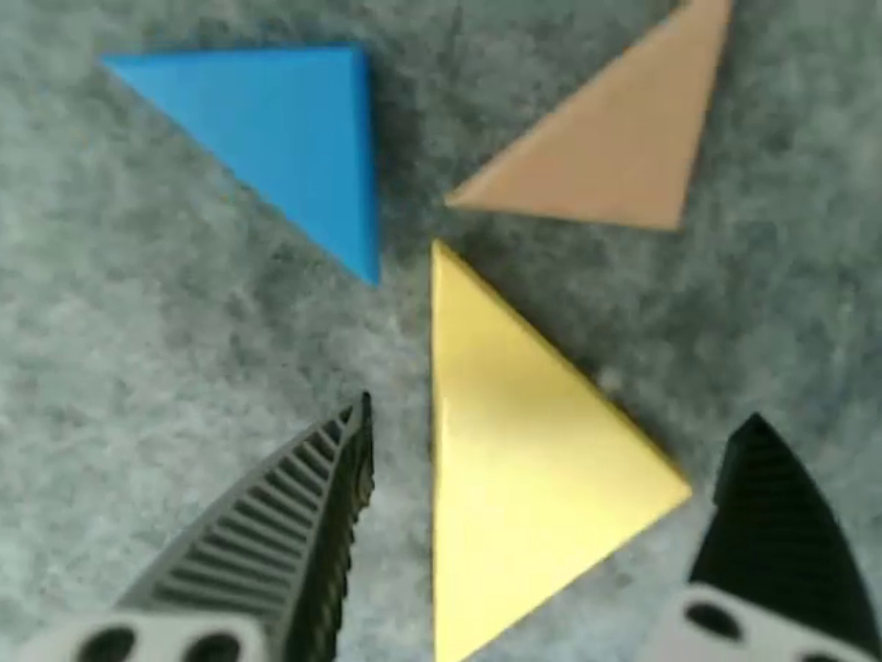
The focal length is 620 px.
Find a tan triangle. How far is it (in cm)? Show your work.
Location: (607, 153)
Opposite edges: (579, 90), (681, 215)
Size in the image = sqrt((681 - 579)**2 + (215 - 90)**2) = 161 px
Real size ~ 3.0 cm
Distance = focal length * real size / size in the image = 620 * 3.0 / 161 = 11.6 cm
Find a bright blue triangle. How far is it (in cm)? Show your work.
Location: (283, 130)
Opposite edges: (235, 175), (344, 45)
Size in the image = sqrt((344 - 235)**2 + (175 - 45)**2) = 170 px
Real size ~ 2.9 cm
Distance = focal length * real size / size in the image = 620 * 2.9 / 170 = 10.6 cm
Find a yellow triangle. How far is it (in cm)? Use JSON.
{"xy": [525, 469], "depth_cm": 13.5}
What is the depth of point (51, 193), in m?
0.12
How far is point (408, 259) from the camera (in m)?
0.12
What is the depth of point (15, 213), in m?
0.12
